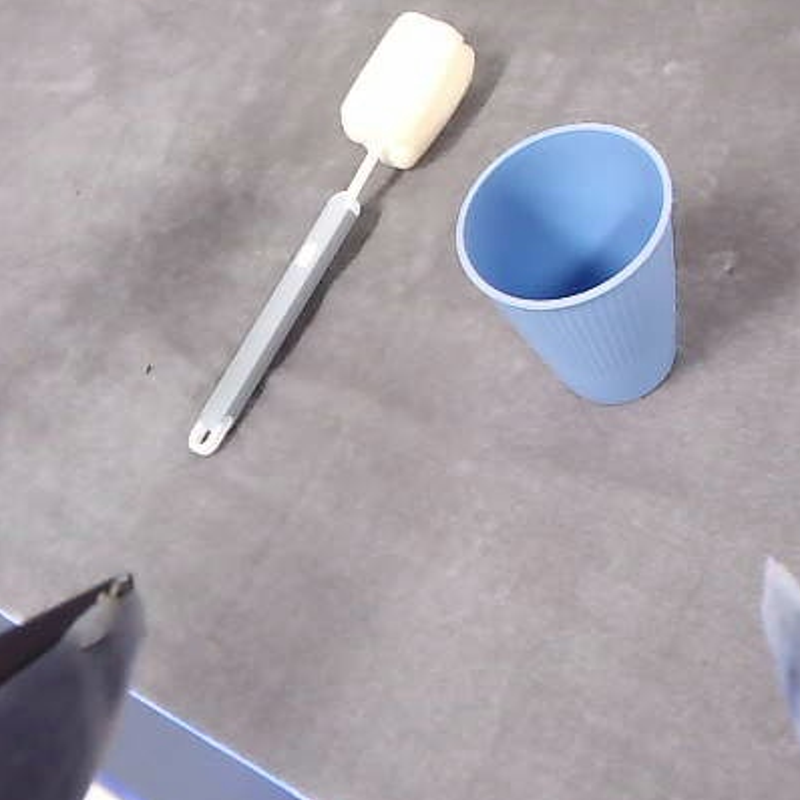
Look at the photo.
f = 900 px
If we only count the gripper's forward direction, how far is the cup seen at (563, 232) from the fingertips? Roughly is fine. 11 in
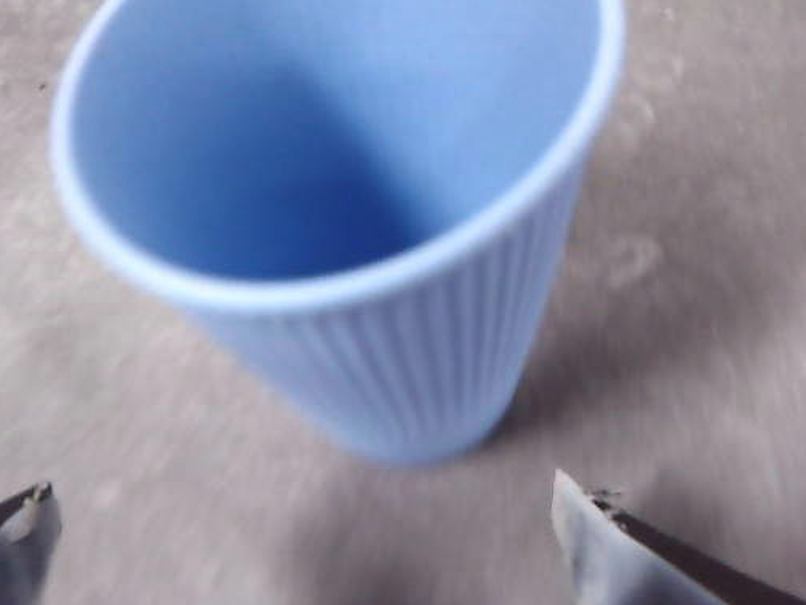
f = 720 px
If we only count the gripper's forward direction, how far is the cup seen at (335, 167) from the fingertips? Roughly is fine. 2 in
